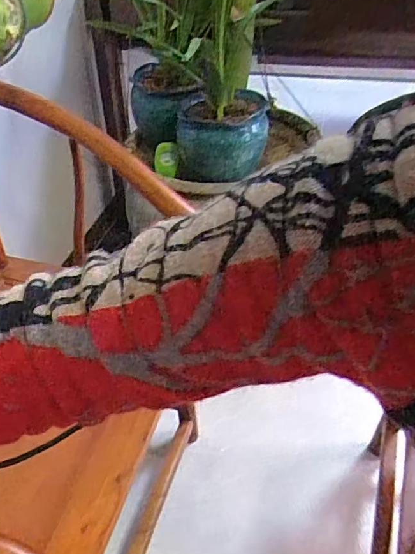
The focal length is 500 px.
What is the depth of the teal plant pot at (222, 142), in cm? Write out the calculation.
Edge pixels: (238, 90), (237, 180)
True size ≈ 17.9 cm
Apparent size = √((238 − 237)² + (180 − 90)²) = 90 px
Depth = focal length × true size ÷ apparent size = 500 × 17.9 ÷ 90 = 99.4 cm
